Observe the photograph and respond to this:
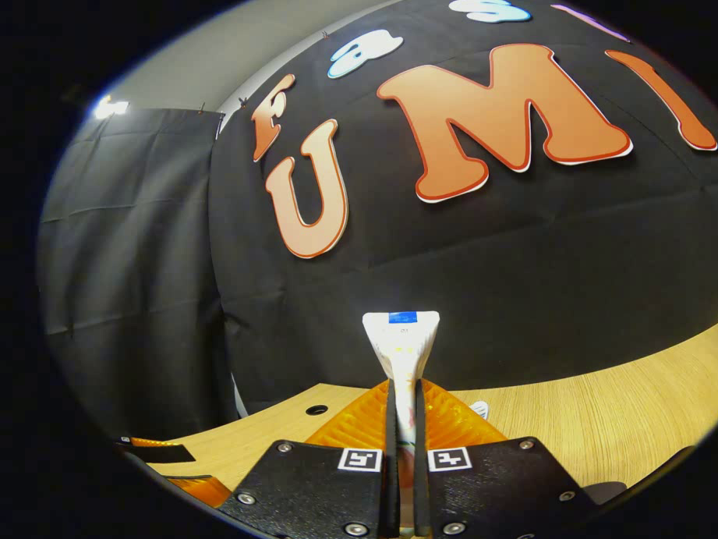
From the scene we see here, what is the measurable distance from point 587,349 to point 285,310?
652 millimetres

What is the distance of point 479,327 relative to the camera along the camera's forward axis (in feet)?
1.11

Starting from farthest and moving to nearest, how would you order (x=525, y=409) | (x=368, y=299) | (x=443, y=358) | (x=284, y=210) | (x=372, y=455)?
(x=284, y=210), (x=368, y=299), (x=443, y=358), (x=525, y=409), (x=372, y=455)

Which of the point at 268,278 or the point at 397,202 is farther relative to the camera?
the point at 268,278

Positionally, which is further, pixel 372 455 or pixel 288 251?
pixel 288 251

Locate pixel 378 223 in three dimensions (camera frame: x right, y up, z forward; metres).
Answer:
(0.032, 0.090, 0.424)

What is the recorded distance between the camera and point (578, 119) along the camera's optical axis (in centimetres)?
17.7

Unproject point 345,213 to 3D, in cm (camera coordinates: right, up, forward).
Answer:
(-2.8, 12.1, 46.7)

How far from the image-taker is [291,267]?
0.59 metres

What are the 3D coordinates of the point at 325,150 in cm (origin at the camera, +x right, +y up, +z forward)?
(-8.2, 28.8, 47.9)

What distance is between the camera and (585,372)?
23.8 centimetres

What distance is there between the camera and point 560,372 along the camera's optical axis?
263 mm

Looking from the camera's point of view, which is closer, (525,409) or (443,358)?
(525,409)

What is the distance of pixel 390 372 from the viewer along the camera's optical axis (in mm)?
130

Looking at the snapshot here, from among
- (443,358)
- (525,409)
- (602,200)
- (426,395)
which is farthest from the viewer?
(443,358)

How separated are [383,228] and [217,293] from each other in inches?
22.79

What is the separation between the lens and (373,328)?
148 millimetres

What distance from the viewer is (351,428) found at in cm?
8.5

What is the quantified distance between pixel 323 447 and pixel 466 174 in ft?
1.23

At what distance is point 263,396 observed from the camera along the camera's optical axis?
1.982 ft

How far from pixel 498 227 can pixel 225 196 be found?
0.78 m

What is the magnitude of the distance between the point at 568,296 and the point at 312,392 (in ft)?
2.00

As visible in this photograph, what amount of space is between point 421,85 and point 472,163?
20.7 cm
